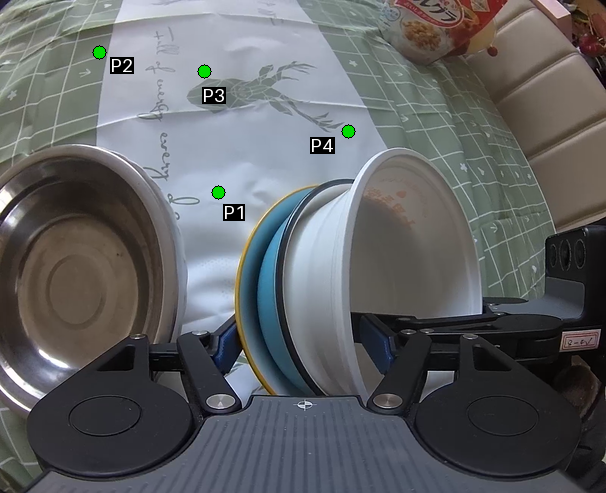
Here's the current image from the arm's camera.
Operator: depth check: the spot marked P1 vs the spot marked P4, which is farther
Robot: the spot marked P4
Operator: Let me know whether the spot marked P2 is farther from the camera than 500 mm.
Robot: no
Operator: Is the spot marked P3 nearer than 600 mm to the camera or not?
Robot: yes
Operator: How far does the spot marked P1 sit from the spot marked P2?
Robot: 251 mm
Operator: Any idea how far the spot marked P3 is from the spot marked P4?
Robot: 175 mm
